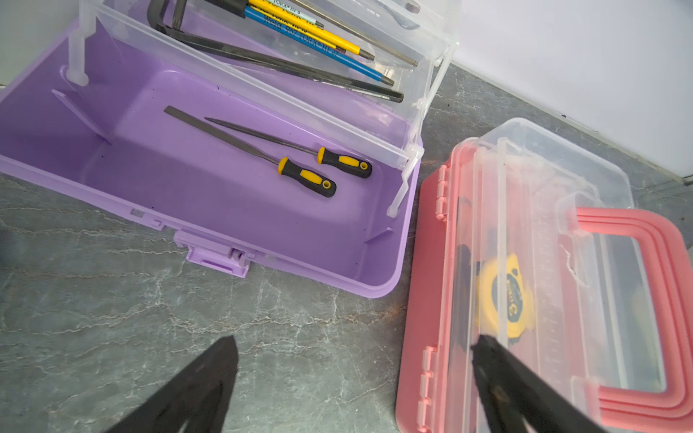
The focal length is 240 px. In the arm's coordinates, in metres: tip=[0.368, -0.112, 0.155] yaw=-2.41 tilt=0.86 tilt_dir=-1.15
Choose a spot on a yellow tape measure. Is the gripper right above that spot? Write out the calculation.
Yellow tape measure: at (489, 307)
Spot straight below the gripper: (298, 324)
Gap right in the image ≈ 0.113 m
Gap up in the image ≈ 0.013 m
Image right, in the arm's axes = (cos(yaw), sin(yaw)) = (cos(-2.41), sin(-2.41)) = (-0.744, -0.668)
Image up, in the arm's axes = (-sin(yaw), cos(yaw)) = (0.668, -0.744)
Move = gap right × image right + gap up × image up = 0.113 × (-0.744, -0.668) + 0.013 × (0.668, -0.744) = (-0.075, -0.085) m
New position = tip + move = (0.368, -0.112) + (-0.075, -0.085) = (0.293, -0.197) m
Distance to move = √((-0.075)² + (-0.085)²) = 0.113 m
Lined up (within 0.02 m)? 0.113 ≥ 0.02, so no
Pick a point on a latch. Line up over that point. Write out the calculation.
Latch: at (222, 254)
Spot straight below the gripper: (298, 324)
Gap right in the image ≈ -0.060 m
Gap up in the image ≈ 0.045 m
Image right, in the arm's axes = (cos(yaw), sin(yaw)) = (cos(-2.41), sin(-2.41)) = (-0.744, -0.668)
Image up, in the arm's axes = (-sin(yaw), cos(yaw)) = (0.668, -0.744)
Move = gap right × image right + gap up × image up = -0.060 × (-0.744, -0.668) + 0.045 × (0.668, -0.744) = (0.075, 0.007) m
New position = tip + move = (0.368, -0.112) + (0.075, 0.007) = (0.443, -0.105) m
Distance to move = √(0.075² + 0.007²) = 0.075 m
Lined up to begin with (within 0.02 m)? 0.075 ≥ 0.02, so no
